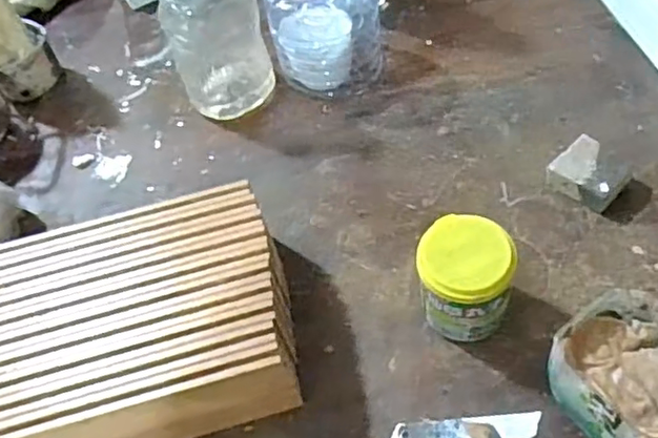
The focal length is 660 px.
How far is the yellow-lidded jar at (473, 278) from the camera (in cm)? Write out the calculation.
Opposite edges: (466, 213), (466, 342)
Actual size ≈ 9.1 cm
Apparent size = 342 - 213 = 129 px
Distance = focal length × actual size / apparent size = 660 × 9.1 / 129 = 46.6 cm
